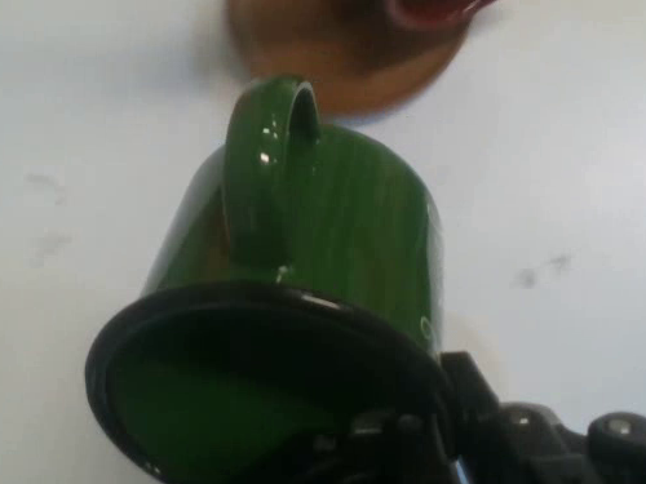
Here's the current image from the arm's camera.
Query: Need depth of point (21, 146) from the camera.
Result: 48.7 cm
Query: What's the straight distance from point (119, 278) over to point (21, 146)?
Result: 10.7 cm
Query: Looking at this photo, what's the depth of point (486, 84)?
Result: 44.6 cm
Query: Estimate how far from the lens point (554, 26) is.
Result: 44.4 cm
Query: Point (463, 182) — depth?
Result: 44.2 cm
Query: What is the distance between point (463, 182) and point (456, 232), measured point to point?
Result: 2.9 cm
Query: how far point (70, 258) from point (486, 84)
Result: 26.6 cm
